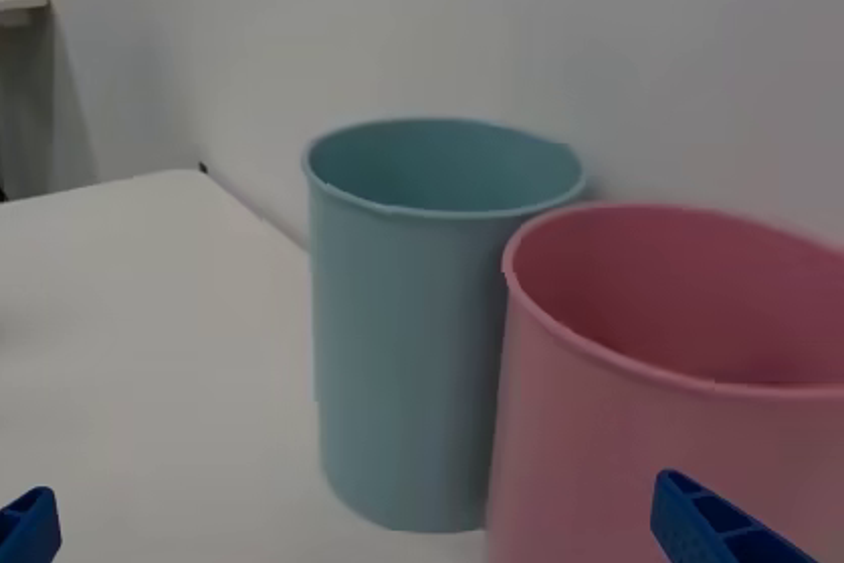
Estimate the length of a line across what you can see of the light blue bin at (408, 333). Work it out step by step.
Real size ≈ 26.6 cm
Edges: (447, 120), (447, 533)
Size in the image = 533 − 120 = 413 px
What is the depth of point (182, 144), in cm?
111.6
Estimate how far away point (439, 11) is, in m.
0.572
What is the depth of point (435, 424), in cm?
45.2
